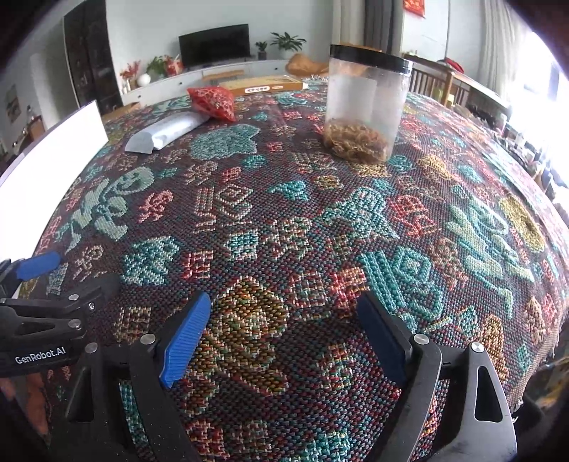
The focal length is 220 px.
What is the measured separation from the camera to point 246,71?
2.07 meters

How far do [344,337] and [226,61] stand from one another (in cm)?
301.5

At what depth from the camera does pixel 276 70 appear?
2.12m

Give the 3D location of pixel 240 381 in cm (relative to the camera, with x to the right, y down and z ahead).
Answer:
(-2.0, 7.2, 9.0)

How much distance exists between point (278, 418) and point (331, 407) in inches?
1.01

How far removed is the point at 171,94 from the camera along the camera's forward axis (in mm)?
2079

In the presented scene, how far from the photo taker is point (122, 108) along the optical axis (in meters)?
1.84

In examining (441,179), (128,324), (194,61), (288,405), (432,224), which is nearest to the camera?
(288,405)

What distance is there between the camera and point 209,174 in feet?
0.67

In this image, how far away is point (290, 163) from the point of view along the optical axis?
0.21 m

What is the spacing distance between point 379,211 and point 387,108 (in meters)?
0.10

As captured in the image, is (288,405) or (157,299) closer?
(288,405)

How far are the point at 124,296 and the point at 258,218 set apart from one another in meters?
0.11

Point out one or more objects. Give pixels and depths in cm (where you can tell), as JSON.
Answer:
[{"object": "flat yellow box", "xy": [267, 86], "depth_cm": 40.0}, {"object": "black lid", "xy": [370, 59], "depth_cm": 13.0}, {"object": "red net pouch", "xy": [212, 101]}, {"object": "white padded packet", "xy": [165, 130], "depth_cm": 24.5}]

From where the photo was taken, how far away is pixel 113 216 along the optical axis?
172mm

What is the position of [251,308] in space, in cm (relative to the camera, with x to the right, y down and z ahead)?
(-1.7, 4.0, 11.7)

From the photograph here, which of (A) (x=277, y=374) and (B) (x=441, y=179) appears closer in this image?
(A) (x=277, y=374)

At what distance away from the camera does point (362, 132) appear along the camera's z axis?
19.2 cm
